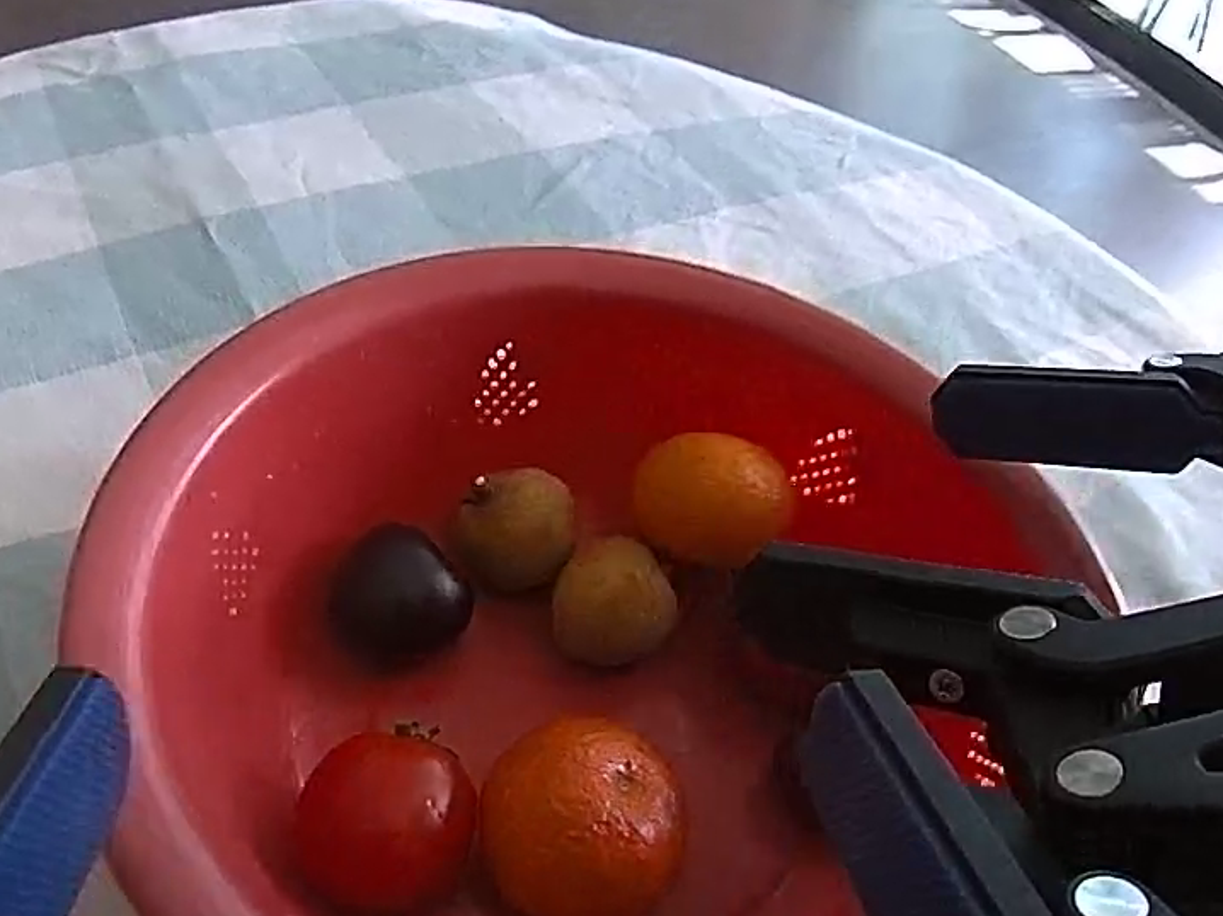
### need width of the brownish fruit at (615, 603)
Approx. 1.1 inches.

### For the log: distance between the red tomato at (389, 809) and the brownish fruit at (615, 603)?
Approx. 2.8 inches.

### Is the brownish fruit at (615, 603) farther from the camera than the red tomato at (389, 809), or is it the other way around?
The brownish fruit.

